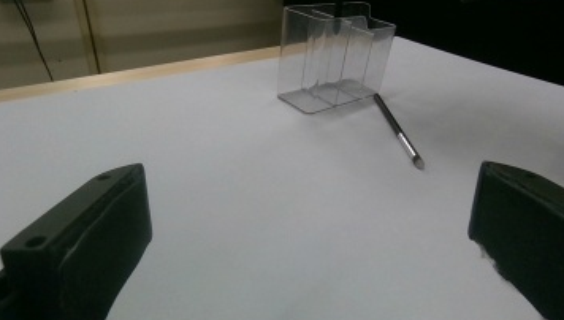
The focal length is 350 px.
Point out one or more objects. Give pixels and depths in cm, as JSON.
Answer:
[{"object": "holder", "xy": [335, 53], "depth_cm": 34.5}]

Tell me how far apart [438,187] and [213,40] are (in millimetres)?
1534

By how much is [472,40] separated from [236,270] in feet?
3.04

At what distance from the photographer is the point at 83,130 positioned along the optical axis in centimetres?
30.4

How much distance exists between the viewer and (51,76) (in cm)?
127.7

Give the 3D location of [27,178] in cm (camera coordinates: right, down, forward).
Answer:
(-18.6, 1.3, 24.6)

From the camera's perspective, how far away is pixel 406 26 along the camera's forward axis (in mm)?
1025

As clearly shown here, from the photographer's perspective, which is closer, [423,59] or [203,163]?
[203,163]

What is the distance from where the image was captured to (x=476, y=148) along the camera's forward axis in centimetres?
34.6

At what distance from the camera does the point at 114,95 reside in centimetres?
36.6

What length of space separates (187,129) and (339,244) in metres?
0.18

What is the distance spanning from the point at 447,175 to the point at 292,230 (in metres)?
0.16

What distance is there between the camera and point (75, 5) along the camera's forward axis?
121.7 cm

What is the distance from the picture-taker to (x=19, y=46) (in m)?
1.16

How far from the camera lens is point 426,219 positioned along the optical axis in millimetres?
251

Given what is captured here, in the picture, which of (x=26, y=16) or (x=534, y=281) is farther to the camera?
(x=26, y=16)

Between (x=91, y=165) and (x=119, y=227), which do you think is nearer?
(x=119, y=227)

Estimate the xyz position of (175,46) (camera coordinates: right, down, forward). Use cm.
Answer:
(-48.0, -50.8, 152.2)
